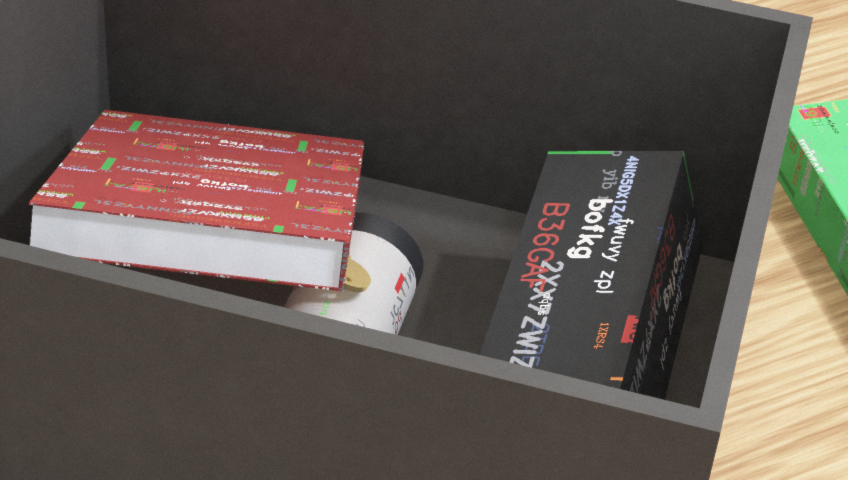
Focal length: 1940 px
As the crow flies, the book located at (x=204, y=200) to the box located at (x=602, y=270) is 19.9 centimetres.
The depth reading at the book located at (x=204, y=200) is 92.2 centimetres.
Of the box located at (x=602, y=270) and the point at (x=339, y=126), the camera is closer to the box located at (x=602, y=270).
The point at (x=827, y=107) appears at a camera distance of 115.3 centimetres.
